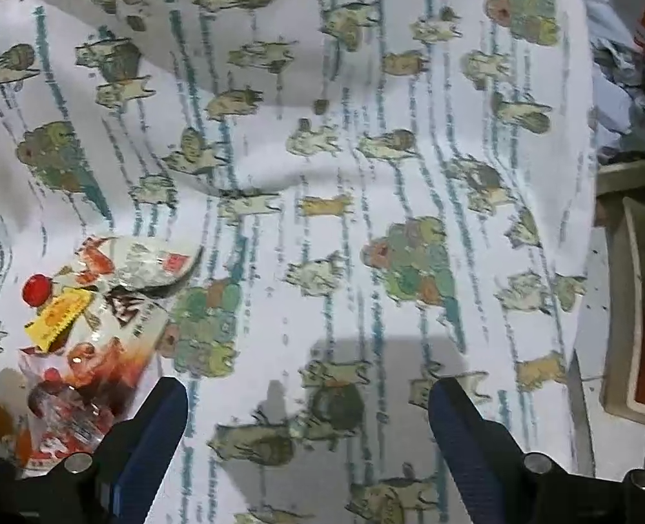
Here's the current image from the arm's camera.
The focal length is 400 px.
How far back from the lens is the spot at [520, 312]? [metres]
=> 0.254 m
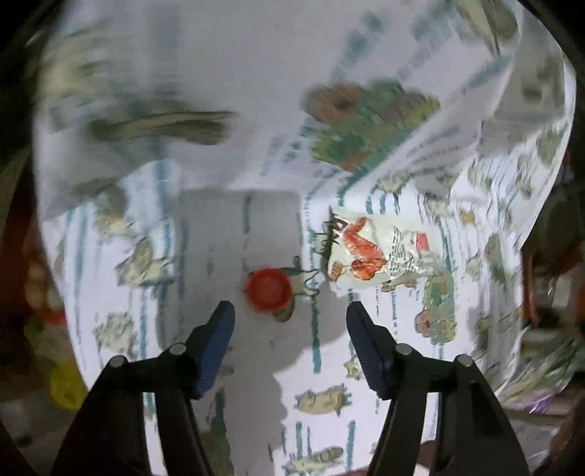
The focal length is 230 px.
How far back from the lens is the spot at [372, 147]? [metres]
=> 0.115 m
